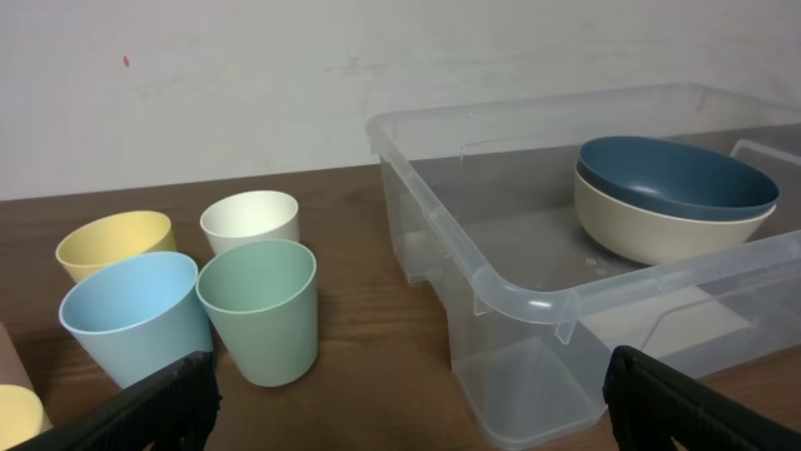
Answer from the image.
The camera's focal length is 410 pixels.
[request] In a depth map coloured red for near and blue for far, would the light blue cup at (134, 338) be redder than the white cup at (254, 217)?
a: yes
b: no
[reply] a
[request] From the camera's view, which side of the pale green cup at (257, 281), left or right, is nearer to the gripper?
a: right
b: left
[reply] a
